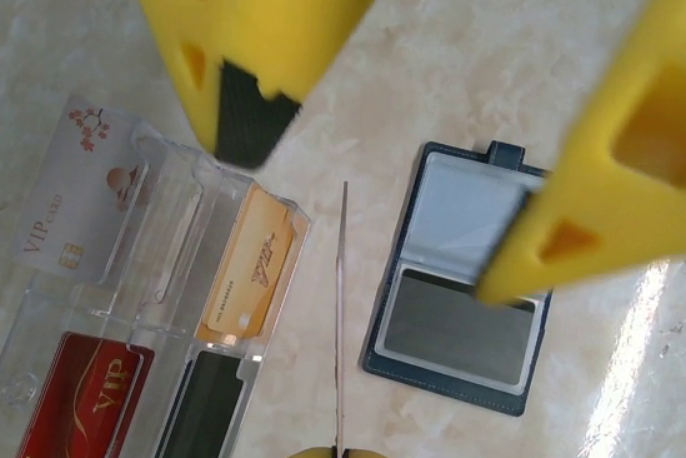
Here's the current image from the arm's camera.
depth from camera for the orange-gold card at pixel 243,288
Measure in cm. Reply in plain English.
The orange-gold card at pixel 243,288 lies at roughly 29.2 centimetres from the camera.

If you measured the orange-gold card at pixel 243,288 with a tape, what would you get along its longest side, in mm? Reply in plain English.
The longest measurement of the orange-gold card at pixel 243,288 is around 86 millimetres.

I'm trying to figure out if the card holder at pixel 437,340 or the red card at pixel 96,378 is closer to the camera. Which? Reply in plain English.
Measured from the camera, the closer of the card holder at pixel 437,340 and the red card at pixel 96,378 is the red card.

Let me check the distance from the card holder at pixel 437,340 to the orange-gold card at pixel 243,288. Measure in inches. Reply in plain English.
The distance of the card holder at pixel 437,340 from the orange-gold card at pixel 243,288 is about 4.9 inches.

